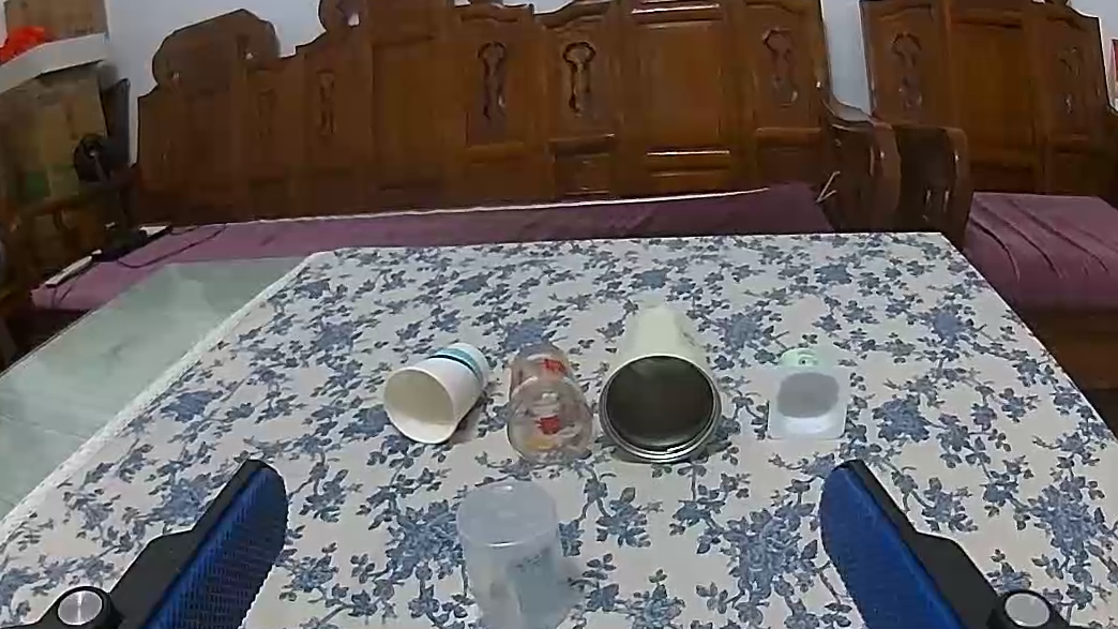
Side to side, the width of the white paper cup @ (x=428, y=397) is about 6.1 centimeters.
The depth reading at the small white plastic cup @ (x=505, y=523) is 33.5 centimeters.
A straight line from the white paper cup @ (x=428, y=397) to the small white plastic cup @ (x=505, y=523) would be 21.5 centimeters long.
